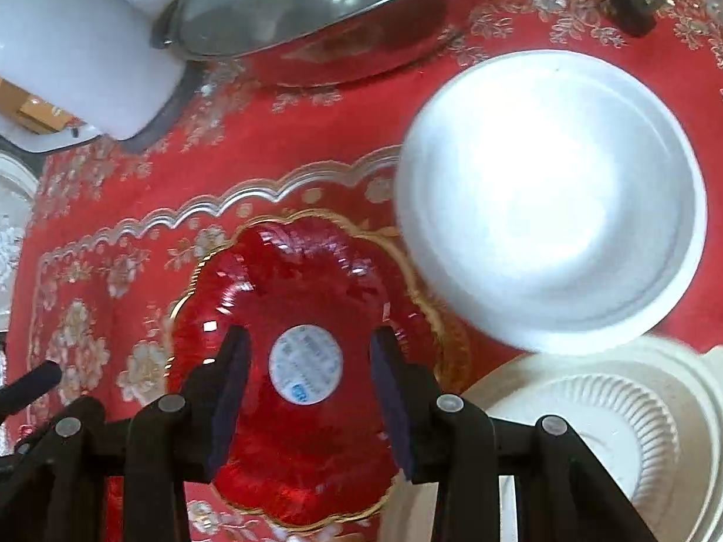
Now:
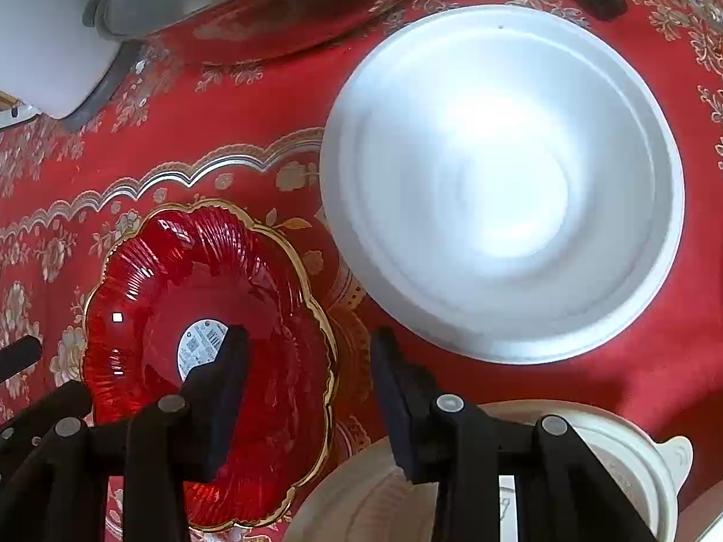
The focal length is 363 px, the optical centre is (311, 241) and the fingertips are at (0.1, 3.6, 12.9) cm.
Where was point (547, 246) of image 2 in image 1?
[589, 257]
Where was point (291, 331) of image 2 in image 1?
[402, 329]
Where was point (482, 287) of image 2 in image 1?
[536, 294]
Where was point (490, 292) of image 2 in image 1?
[542, 298]
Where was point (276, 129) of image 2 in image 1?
[359, 146]
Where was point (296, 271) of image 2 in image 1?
[404, 273]
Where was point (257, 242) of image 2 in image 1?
[362, 248]
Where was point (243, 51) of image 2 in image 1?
[323, 74]
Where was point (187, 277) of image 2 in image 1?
[284, 284]
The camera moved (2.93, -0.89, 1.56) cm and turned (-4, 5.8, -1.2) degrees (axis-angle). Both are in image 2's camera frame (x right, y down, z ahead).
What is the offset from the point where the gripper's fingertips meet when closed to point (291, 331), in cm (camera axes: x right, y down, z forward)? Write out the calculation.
Match in image 1: (402, 329)
Lens distortion: small
With the camera's turn undone = (402, 329) rotated by (4, -5.8, 1.2) degrees = (361, 303)
Shift in x = 361 - 291 = 70 px
Pixels from centre = 361 - 311 = 50 px
Depth = (focal length * move right - pixels from centre * move ahead) / shift = (363 * 2.93 - 50 * 1.56) / 70 = (1063.59 - 78) / 70 = 985.59 / 70 = 14.1 cm
Right of the camera = (x - centre x) * depth / focal length = (291 - 311) * 14.1 / 363 = -0.8 cm
Down from the camera = (y - centre y) * depth / focal length = (331 - 241) * 14.1 / 363 = 3.5 cm
Offset = (right, down, depth) - fingertips = (-0.8, 3.5, 14.1) - (0.1, 3.6, 12.9) = (-0.9, -0.1, 1.2) cm
Is that point where the fingertips would close? maybe
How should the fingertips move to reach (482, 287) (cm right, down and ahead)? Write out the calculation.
Match in image 1: (536, 294)
Lens distortion: too large to triangulate
Estimated depth ≈ 12.2 cm
Right of the camera ≈ 6.3 cm
Down from the camera ≈ 1.7 cm
Offset = (right, down, depth) - fingertips = (6.3, 1.7, 12.2) - (0.1, 3.6, 12.9) = (6.2, -1.9, -0.7) cm
Is that point where the fingertips would close? no
